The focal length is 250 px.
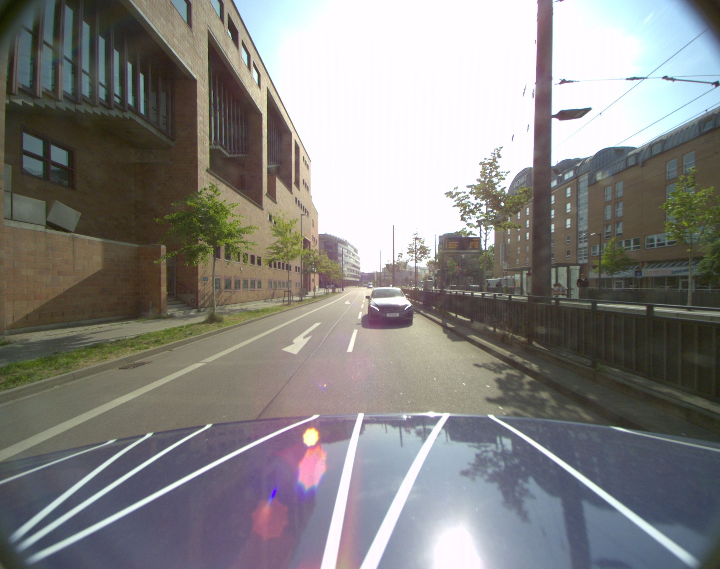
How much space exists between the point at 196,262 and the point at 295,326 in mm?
4678

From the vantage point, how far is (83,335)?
8256 mm

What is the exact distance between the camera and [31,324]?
7.89 meters

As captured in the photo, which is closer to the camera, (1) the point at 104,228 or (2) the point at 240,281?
(1) the point at 104,228

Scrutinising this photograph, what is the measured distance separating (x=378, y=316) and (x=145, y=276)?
10.7 m

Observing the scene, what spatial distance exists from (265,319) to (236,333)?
3.55m

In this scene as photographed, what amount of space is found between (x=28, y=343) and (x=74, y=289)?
2.50 m

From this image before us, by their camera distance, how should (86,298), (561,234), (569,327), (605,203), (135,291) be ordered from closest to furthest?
(569,327), (86,298), (135,291), (605,203), (561,234)

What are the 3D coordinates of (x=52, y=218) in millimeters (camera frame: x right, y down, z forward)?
(-10300, -2291, 8434)

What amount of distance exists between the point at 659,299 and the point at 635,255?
28797mm

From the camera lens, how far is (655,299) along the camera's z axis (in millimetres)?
13698

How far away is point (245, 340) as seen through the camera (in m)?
8.40

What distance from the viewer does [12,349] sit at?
6.59m

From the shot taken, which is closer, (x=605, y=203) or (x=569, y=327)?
(x=569, y=327)

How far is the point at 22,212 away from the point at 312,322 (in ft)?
32.2

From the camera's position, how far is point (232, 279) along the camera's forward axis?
57.4 feet

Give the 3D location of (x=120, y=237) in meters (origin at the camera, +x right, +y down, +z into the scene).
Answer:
(-12.67, -2.60, 13.29)

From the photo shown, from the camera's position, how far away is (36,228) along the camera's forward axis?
8.03 m

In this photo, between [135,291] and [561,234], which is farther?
[561,234]

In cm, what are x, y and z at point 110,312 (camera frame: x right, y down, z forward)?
(-1023, 105, 1033)

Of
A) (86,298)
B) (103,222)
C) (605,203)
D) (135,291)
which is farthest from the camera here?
(605,203)

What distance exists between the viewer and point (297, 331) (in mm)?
9746

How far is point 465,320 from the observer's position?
8230 mm
